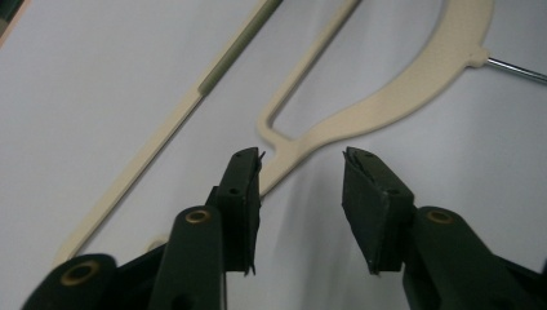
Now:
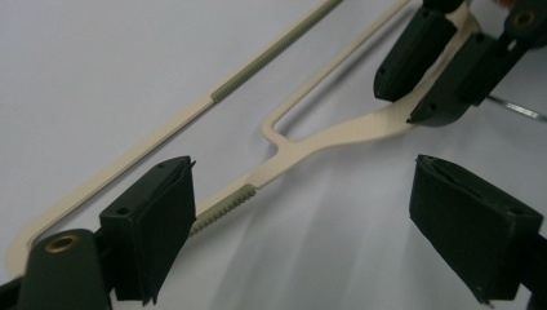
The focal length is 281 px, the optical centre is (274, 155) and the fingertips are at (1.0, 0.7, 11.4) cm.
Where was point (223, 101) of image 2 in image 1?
[211, 93]
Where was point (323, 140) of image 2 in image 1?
[317, 135]
